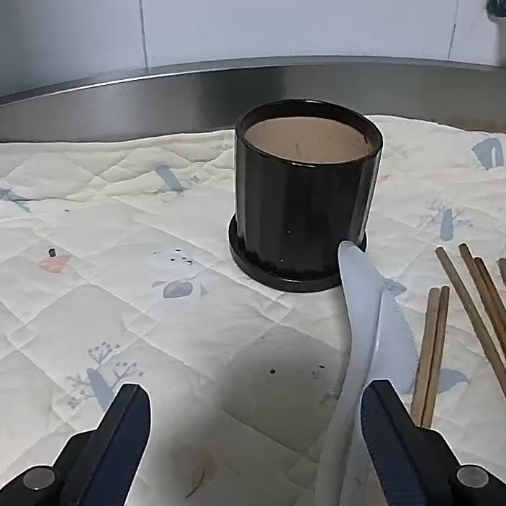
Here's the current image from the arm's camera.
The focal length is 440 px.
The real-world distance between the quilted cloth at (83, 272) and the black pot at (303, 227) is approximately 18.2 centimetres.
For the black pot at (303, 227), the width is 9.5 centimetres.
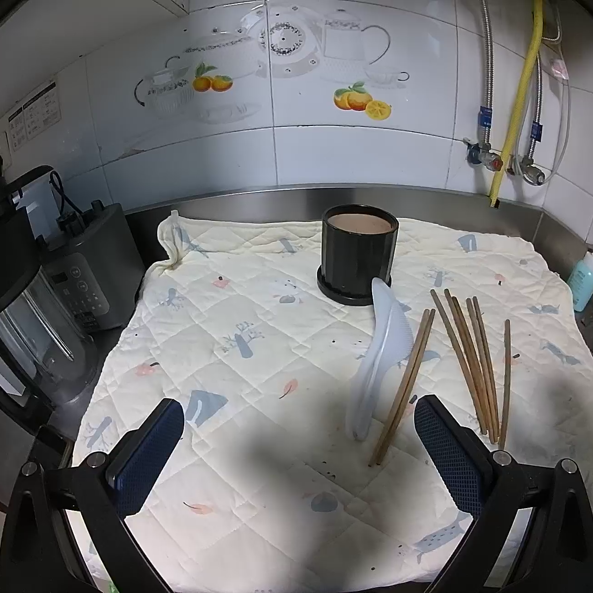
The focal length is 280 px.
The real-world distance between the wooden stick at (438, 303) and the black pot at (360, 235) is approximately 16.7 centimetres.
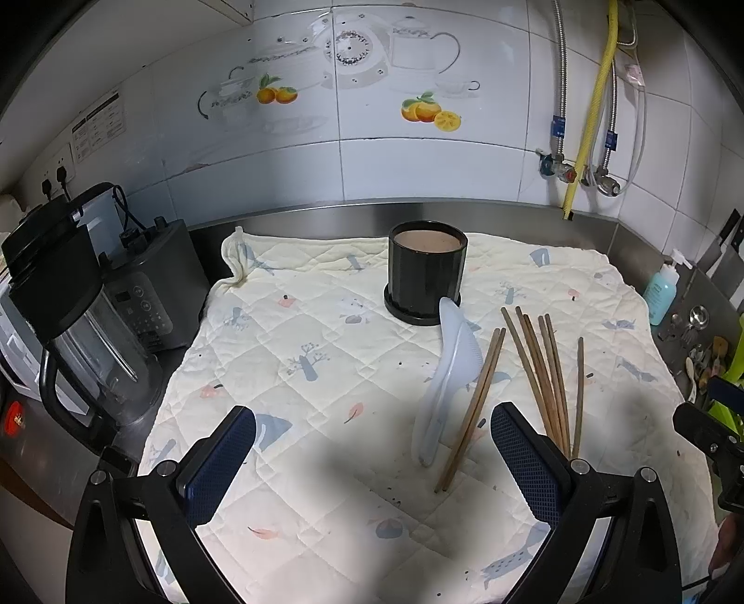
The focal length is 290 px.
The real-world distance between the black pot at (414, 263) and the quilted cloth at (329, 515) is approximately 28.5 centimetres.
